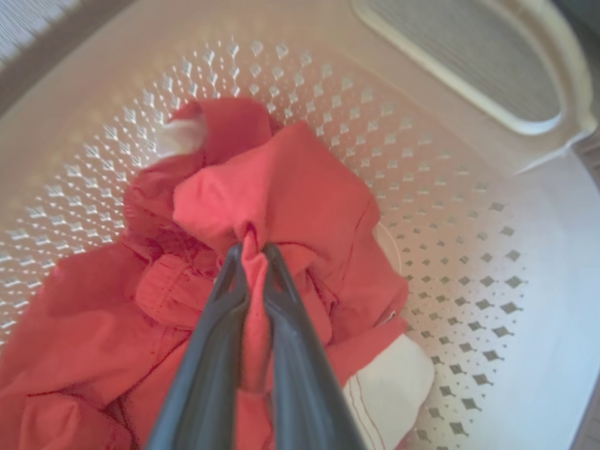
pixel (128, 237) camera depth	18.6cm
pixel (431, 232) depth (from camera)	19.2cm
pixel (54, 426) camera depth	14.6cm
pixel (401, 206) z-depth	19.3cm
